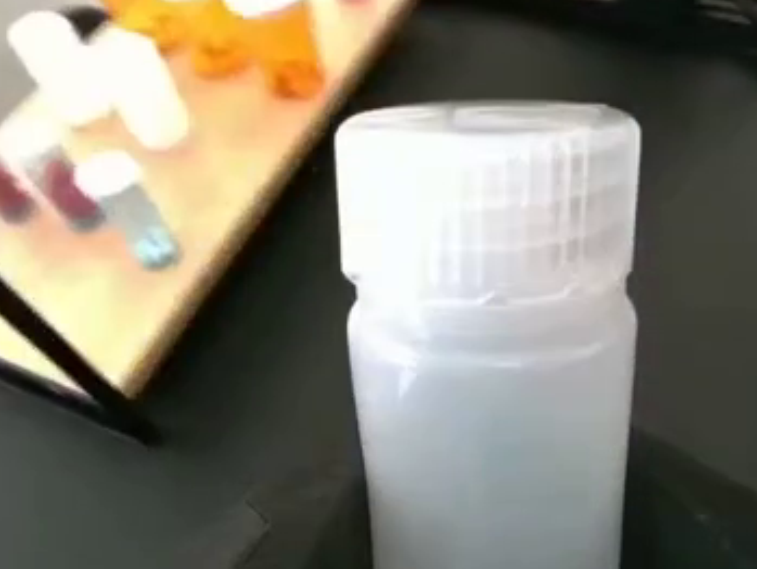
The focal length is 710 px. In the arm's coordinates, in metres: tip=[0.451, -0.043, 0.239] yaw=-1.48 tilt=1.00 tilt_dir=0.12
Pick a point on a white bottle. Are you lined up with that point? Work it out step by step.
White bottle: pixel (486, 368)
Going straight down, the gripper lands at: (487, 443)
Error right in the image ≈ -0.002 m
Error up in the image ≈ -0.010 m, after correcting for the viewing angle (in raw pixels, the point is above the landing spot)
Image right, in the arm's axes = (cos(yaw), sin(yaw)) = (cos(-1.48), sin(-1.48)) = (0.091, -0.996)
Image up, in the arm's axes = (-sin(yaw), cos(yaw)) = (0.996, 0.091)
Move = error right × image right + error up × image up = -0.002 × (0.091, -0.996) + (-0.010) × (0.996, 0.091) = (-0.010, 0.001) m
Target = tip + move = (0.451, -0.043) + (-0.010, 0.001) = (0.441, -0.042) m
Distance to move = √((-0.010)² + 0.001²) = 0.010 m
Lined up (within 0.02 m)? 0.010 < 0.02, so yes
